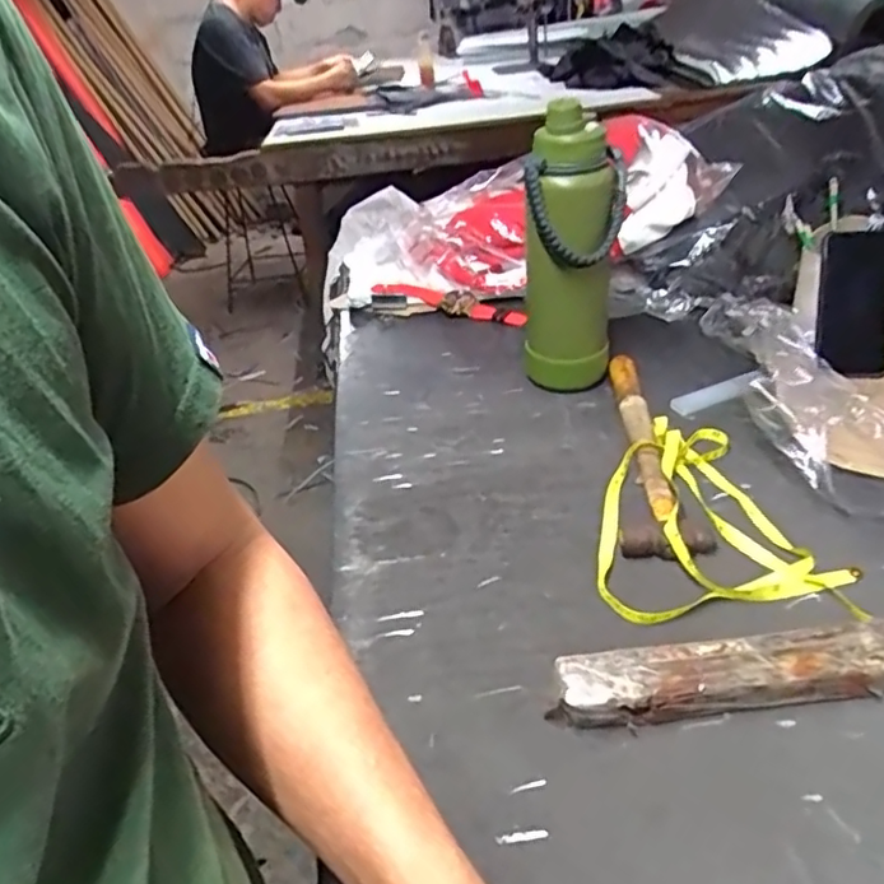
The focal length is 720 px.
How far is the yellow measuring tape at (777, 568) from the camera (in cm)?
62.4
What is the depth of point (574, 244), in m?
0.717
